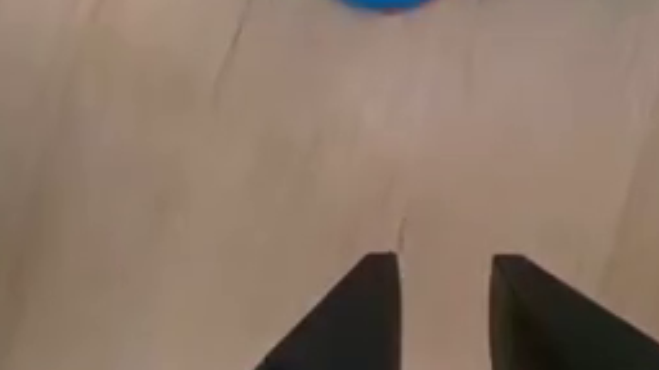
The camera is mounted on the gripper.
Range to the spot at pixel x=305, y=181? -> About 14.5 cm from the camera.
Range to the spot at pixel x=148, y=268? -> About 14.4 cm from the camera.
Range to the spot at pixel x=629, y=42? -> About 14.8 cm from the camera.
Range to the spot at pixel x=263, y=173? -> About 14.4 cm from the camera.
Range to the spot at pixel x=444, y=11? -> About 14.4 cm from the camera.
